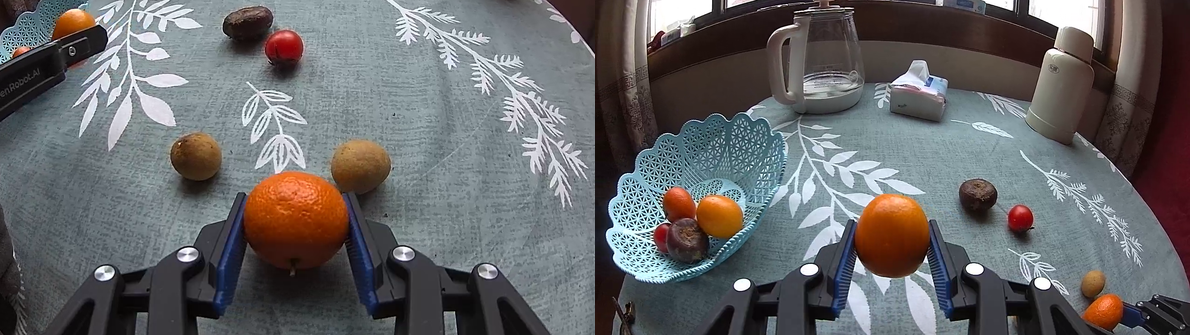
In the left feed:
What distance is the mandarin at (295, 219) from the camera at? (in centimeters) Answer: 8.9
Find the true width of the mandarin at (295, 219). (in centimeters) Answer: 3.7
